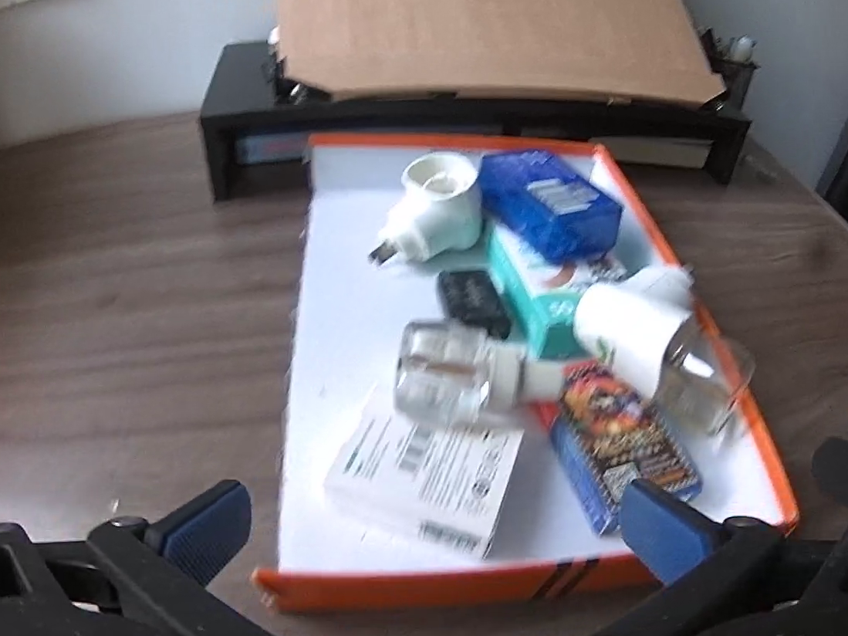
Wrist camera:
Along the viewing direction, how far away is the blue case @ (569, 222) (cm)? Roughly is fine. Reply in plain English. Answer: The camera is separated from the blue case @ (569, 222) by 33 cm.
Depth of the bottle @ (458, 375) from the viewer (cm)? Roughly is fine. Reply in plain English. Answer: From where the picture was taken, the bottle @ (458, 375) is about 25 cm away.
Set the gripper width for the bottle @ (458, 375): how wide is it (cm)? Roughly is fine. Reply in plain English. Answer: For the bottle @ (458, 375), the width is 4 cm.
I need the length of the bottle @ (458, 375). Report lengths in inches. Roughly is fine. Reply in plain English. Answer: Tip to tip, the bottle @ (458, 375) measures about 3 in.
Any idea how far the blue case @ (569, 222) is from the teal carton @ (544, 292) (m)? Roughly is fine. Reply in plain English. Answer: Going straight from the blue case @ (569, 222) to the teal carton @ (544, 292) covers 0.04 m.
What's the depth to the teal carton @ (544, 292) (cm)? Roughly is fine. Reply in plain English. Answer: Looking through the camera, the teal carton @ (544, 292) is about 33 cm away.
